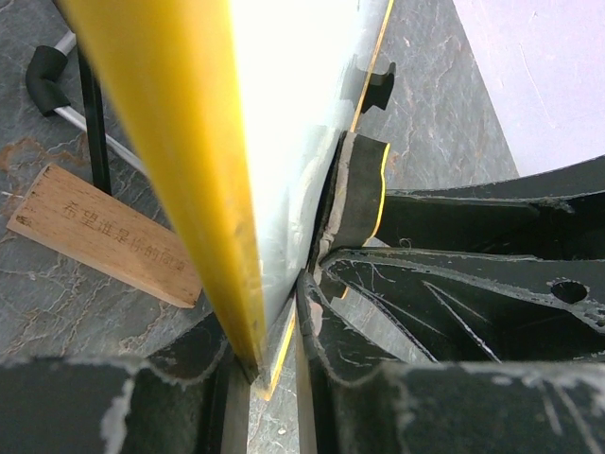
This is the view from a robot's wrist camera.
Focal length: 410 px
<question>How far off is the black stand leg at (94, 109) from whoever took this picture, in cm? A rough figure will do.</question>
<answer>The black stand leg at (94, 109) is at a depth of 14 centimeters.</answer>
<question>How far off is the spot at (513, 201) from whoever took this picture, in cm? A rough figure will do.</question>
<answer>The spot at (513, 201) is at a depth of 16 centimeters.</answer>
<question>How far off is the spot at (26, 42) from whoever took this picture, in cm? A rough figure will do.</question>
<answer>The spot at (26, 42) is at a depth of 15 centimeters.</answer>
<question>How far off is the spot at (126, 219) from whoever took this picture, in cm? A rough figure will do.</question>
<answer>The spot at (126, 219) is at a depth of 15 centimeters.</answer>
